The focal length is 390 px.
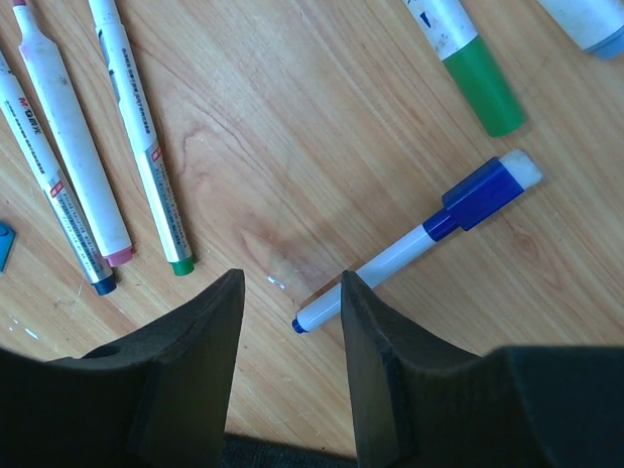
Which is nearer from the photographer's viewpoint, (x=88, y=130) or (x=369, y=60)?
(x=369, y=60)

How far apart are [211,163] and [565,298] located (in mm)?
147

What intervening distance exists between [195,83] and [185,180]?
39 mm

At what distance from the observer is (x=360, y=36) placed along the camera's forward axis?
0.129 metres

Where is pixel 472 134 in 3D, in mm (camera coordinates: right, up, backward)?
(55, 34, -134)

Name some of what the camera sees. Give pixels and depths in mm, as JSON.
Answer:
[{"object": "green-capped marker", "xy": [473, 71], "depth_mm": 118}, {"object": "white marker", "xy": [393, 261], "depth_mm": 148}]

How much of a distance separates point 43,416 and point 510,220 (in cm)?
14.5

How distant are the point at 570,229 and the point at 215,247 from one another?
0.139 m

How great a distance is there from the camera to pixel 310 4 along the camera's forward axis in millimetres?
128

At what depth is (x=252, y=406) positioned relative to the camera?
20.4cm

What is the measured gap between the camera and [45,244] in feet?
0.625

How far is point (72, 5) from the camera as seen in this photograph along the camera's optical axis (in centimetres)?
14.4

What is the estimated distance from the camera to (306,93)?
5.49 inches

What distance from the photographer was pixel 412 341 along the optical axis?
8.2 cm

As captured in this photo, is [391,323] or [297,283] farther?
[297,283]

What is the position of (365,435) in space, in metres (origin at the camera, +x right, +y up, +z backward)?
(0.012, -0.046, -0.089)

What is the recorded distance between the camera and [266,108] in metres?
0.144

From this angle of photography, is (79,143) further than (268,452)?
No
